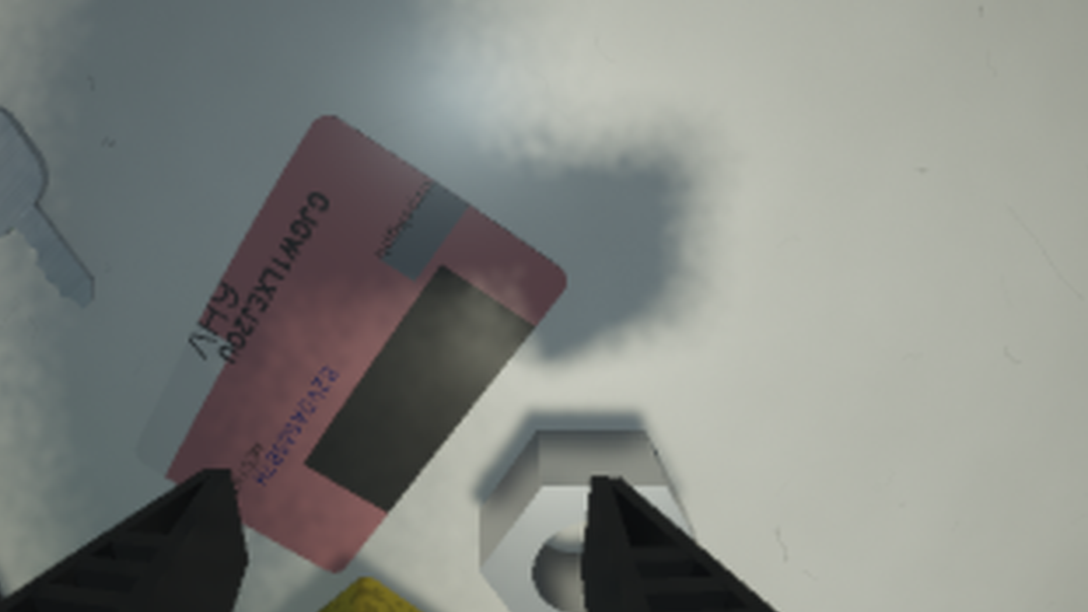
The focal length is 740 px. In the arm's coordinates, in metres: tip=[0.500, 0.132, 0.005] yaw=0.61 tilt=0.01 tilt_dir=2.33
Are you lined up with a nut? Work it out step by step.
Nut: at (554, 501)
Where the gripper would land: (431, 383)
Error right in the picture ~ 0.022 m
Error up in the picture ~ -0.013 m
Picture right, in the arm's axes = (cos(yaw), sin(yaw)) = (cos(0.61), sin(0.61)) = (0.820, 0.573)
Picture up, in the arm's axes = (-sin(yaw), cos(yaw)) = (-0.573, 0.820)
Move = error right * picture right + error up * picture up = 0.022 * (0.820, 0.573) + (-0.013) * (-0.573, 0.820) = (0.025, 0.002) m
New position = tip + move = (0.500, 0.132) + (0.025, 0.002) = (0.525, 0.134) m
Length of the move = sqrt(0.025**2 + 0.002**2) = 0.025 m
Lined up (within 0.02 m)? 0.025 >= 0.02, so no
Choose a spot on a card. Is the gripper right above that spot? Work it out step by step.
Card: at (344, 344)
Where the gripper would land: (431, 383)
Error right in the picture ~ -0.016 m
Error up in the picture ~ 0.008 m
Picture right, in the arm's axes = (cos(yaw), sin(yaw)) = (cos(0.61), sin(0.61)) = (0.820, 0.573)
Picture up, in the arm's axes = (-sin(yaw), cos(yaw)) = (-0.573, 0.820)
Move = error right * picture right + error up * picture up = -0.016 * (0.820, 0.573) + 0.008 * (-0.573, 0.820) = (-0.018, -0.003) m
New position = tip + move = (0.500, 0.132) + (-0.018, -0.003) = (0.482, 0.129) m
Length of the move = sqrt((-0.018)**2 + (-0.003)**2) = 0.018 m
Lined up (within 0.02 m)? 0.018 < 0.02, so yes
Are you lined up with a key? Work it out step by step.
Key: at (12, 194)
Where the gripper would land: (431, 383)
Error right in the picture ~ -0.083 m
Error up in the picture ~ 0.041 m
Picture right, in the arm's axes = (cos(yaw), sin(yaw)) = (cos(0.61), sin(0.61)) = (0.820, 0.573)
Picture up, in the arm's axes = (-sin(yaw), cos(yaw)) = (-0.573, 0.820)
Move = error right * picture right + error up * picture up = -0.083 * (0.820, 0.573) + 0.041 * (-0.573, 0.820) = (-0.092, -0.014) m
New position = tip + move = (0.500, 0.132) + (-0.092, -0.014) = (0.408, 0.118) m
Length of the move = sqrt((-0.092)**2 + (-0.014)**2) = 0.093 m
Lined up (within 0.02 m)? 0.093 >= 0.02, so no
